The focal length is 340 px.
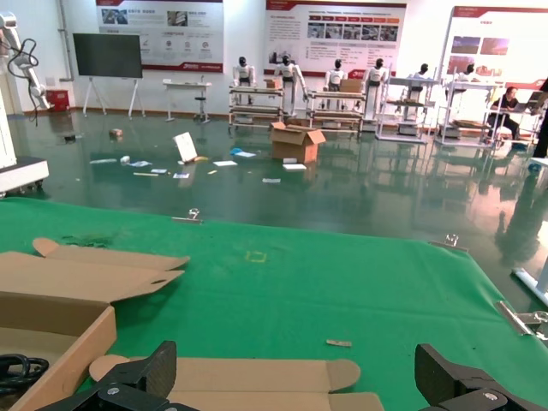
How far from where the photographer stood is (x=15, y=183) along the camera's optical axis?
9.119ft

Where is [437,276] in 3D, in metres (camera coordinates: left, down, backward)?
(-0.299, 0.127, -0.619)

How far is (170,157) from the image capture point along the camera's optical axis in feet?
14.174

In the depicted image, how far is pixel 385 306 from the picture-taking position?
529 mm

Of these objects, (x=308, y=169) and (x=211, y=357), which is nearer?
(x=211, y=357)

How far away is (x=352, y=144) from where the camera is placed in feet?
16.919

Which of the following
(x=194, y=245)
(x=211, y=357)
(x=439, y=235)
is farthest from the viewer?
(x=439, y=235)

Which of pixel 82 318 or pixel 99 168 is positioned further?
pixel 99 168

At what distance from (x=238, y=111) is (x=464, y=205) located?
13.052 feet

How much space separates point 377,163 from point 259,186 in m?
1.755

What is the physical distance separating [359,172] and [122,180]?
2648 mm

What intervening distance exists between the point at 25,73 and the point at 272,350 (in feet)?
11.104

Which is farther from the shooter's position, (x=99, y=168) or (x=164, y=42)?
(x=164, y=42)

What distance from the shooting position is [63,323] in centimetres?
43.6

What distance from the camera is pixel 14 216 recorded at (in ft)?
2.575

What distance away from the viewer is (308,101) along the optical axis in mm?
5720

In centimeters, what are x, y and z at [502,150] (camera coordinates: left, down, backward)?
(-353.4, -89.8, -518.4)

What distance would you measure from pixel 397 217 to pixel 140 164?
9.556ft

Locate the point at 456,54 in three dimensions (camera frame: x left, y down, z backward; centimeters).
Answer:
(-287.1, -243.5, -526.5)

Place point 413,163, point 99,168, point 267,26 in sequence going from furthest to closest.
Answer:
1. point 267,26
2. point 413,163
3. point 99,168

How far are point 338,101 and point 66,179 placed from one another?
425.2cm

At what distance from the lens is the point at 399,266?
0.647 metres

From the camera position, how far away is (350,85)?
5.728 m
